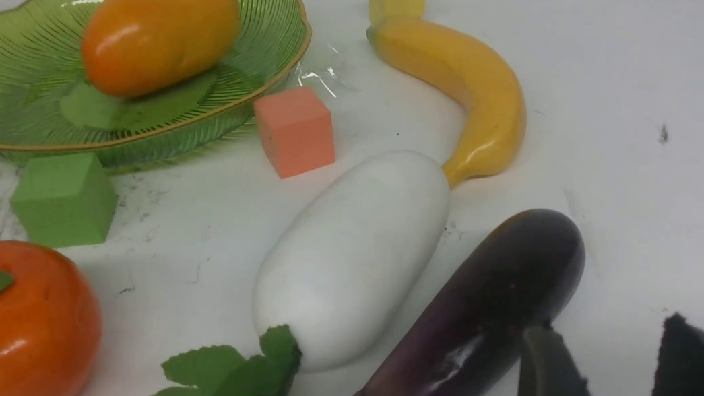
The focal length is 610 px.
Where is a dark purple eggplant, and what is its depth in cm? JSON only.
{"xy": [506, 293], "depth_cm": 23.5}
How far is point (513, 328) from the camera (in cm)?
22.9
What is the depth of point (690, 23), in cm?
45.1
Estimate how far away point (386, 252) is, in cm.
24.6
